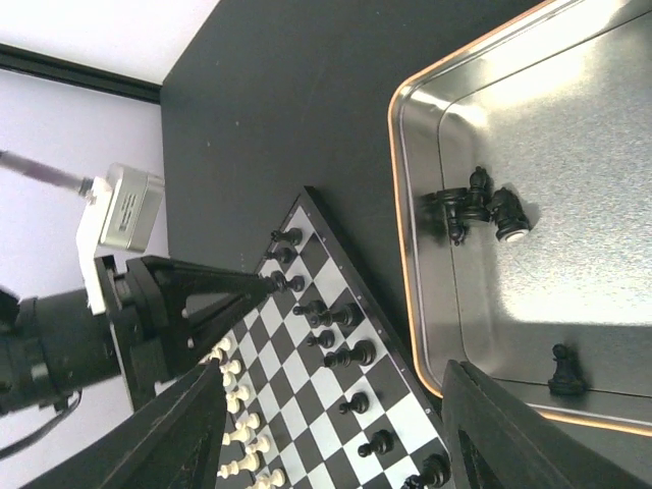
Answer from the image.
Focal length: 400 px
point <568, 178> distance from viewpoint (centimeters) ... 21.4
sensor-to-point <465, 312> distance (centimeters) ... 25.7
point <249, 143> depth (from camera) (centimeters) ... 48.2
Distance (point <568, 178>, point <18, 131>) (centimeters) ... 78.5
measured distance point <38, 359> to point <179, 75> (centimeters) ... 58.8
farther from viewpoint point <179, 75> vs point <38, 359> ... point <179, 75>
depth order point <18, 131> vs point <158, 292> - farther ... point <18, 131>
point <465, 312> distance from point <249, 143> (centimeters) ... 33.4
